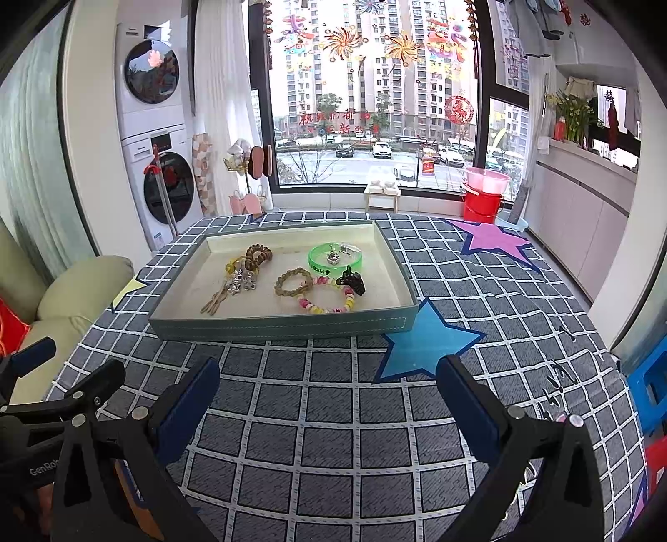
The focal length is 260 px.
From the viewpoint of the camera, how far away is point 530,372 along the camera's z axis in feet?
0.619

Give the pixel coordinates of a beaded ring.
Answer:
[293,282]

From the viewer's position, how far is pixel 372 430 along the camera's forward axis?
0.172 m

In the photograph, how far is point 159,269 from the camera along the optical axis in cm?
37.8

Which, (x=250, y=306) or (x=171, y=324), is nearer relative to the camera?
(x=171, y=324)

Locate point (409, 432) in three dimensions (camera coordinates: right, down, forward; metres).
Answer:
(0.064, 0.114, 0.167)

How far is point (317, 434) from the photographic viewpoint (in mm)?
172

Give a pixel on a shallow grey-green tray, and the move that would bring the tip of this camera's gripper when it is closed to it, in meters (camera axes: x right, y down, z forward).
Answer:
[284,326], offset (-0.041, 0.003, 0.110)

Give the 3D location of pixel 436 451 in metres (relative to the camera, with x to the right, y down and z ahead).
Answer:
(0.083, 0.126, 0.150)

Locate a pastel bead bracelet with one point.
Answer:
(329,298)

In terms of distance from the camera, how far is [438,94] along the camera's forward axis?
142.9cm

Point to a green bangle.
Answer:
[334,257]

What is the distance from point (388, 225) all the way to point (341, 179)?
172.2cm

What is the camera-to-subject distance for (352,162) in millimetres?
1911

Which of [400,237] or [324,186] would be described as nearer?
[400,237]

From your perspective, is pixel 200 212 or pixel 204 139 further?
pixel 200 212

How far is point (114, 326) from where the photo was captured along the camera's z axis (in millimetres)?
269

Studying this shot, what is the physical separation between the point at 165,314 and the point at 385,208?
6.118ft

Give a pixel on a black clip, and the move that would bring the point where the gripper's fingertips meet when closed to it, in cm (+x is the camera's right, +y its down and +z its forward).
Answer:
(352, 282), offset (2.9, -3.9, 16.9)

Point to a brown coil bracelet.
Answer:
(257,254)

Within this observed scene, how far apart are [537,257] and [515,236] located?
3.12 inches

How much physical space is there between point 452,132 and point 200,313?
2145 millimetres

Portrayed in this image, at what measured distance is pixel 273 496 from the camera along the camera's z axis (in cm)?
13.0
